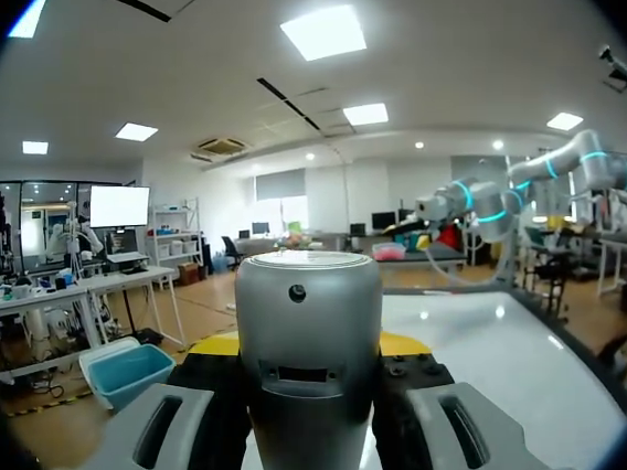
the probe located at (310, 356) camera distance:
2.6 in.
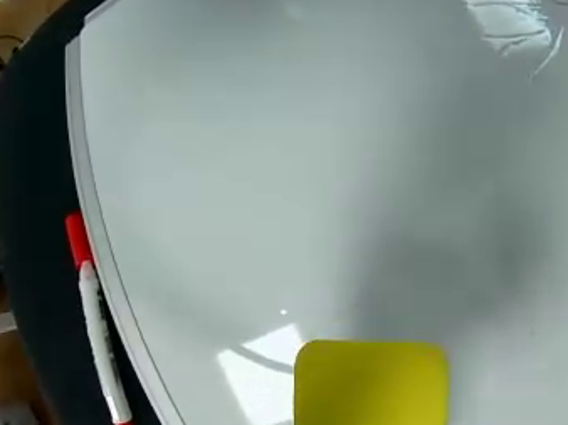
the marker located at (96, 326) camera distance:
8.1 in.
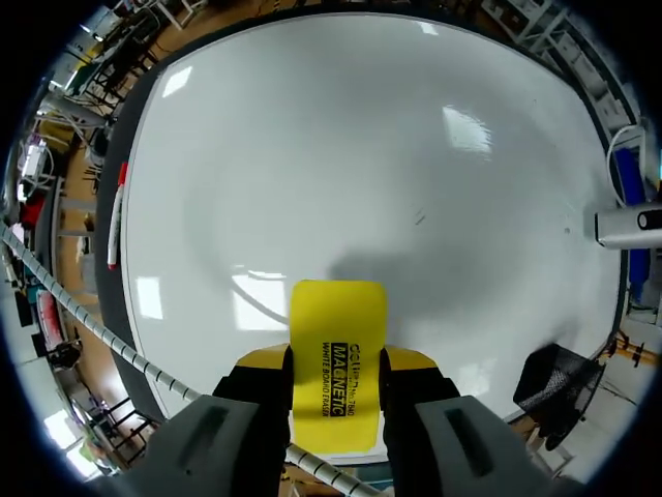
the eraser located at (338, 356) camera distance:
3.6 in.
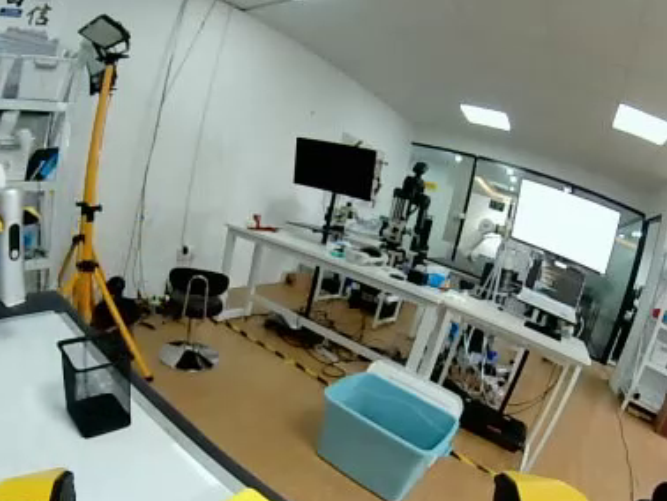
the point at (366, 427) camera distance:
51.9 in.
